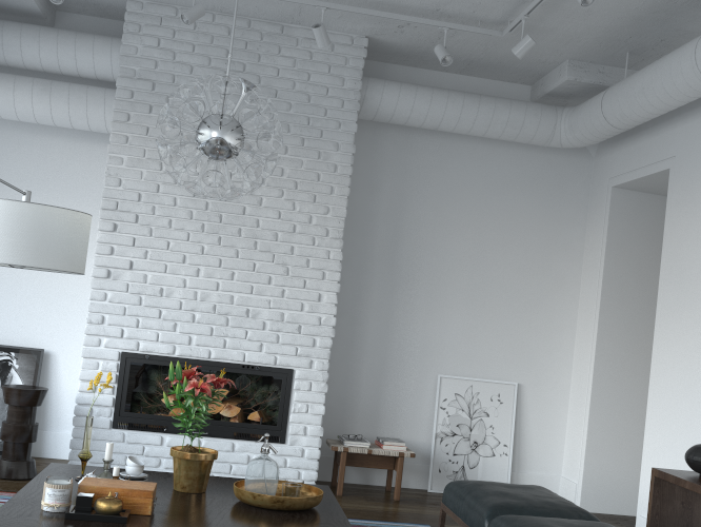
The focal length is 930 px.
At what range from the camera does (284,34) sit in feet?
21.5

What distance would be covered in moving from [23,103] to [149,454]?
8.24 feet

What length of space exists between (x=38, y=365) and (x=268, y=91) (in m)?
2.54

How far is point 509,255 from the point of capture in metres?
7.29

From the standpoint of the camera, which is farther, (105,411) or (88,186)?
(88,186)

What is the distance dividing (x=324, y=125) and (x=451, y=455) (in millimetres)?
2654

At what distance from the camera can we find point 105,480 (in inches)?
143

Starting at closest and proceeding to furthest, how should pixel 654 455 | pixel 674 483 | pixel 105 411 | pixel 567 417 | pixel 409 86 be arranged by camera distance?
pixel 674 483 → pixel 654 455 → pixel 105 411 → pixel 409 86 → pixel 567 417

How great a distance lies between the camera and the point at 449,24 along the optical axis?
19.6ft

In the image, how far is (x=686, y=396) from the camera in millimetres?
5464

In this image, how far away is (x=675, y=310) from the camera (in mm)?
5741

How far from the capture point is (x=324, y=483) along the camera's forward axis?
6.92m

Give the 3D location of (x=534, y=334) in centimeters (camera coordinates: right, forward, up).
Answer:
(144, 728, -56)

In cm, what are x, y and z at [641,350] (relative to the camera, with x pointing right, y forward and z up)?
(220, 698, -66)

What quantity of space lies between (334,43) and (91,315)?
2503 millimetres

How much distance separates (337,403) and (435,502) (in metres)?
1.05

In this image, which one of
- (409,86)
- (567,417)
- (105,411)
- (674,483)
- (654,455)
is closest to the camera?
(674,483)

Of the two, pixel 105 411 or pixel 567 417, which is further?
pixel 567 417

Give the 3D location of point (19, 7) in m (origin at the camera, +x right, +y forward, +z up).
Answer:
(-2.26, 6.49, 1.74)

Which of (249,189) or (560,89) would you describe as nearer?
(249,189)

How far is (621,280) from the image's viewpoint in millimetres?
6982

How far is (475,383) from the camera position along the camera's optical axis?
7.17 m

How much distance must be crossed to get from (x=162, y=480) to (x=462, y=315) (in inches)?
137
